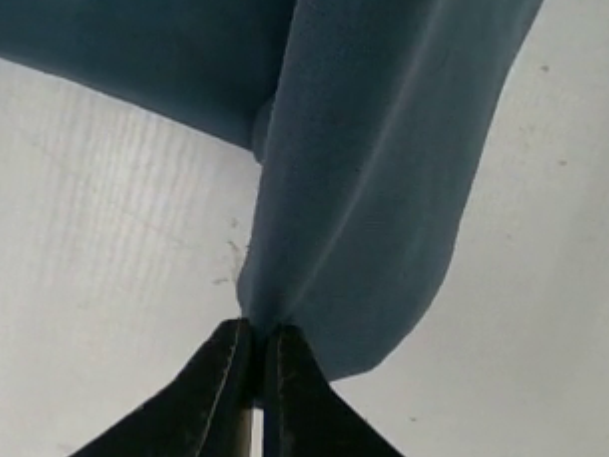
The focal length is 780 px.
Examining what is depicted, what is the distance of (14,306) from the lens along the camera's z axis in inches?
12.51

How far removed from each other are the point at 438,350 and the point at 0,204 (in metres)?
0.192

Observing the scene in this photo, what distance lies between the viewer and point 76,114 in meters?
0.294

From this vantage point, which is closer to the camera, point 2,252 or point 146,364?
point 2,252

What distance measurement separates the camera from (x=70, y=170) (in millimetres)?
301

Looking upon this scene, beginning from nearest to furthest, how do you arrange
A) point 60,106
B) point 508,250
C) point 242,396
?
point 242,396, point 60,106, point 508,250

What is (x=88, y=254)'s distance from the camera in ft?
1.027

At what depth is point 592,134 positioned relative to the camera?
0.316 m

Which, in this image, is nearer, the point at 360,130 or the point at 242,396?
the point at 242,396

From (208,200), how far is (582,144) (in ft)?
0.497

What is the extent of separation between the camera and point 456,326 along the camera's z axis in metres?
0.340

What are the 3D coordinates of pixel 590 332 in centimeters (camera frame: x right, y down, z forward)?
(12.7, 4.6, 34.7)

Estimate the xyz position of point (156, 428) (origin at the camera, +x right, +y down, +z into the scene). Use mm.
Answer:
(-17, 23, 90)

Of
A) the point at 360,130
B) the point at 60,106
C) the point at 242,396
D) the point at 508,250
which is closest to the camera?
the point at 242,396

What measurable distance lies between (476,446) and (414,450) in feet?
0.096

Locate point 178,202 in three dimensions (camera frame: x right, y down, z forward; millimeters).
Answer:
(-50, -10, 310)

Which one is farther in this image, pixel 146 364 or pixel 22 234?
pixel 146 364

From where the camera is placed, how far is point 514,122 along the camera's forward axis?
0.311 meters

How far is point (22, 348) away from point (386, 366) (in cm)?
15.6

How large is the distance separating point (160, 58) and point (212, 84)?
0.021m

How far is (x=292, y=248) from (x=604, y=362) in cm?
25.9

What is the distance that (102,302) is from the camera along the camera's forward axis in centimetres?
32.1

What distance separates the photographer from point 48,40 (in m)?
0.277
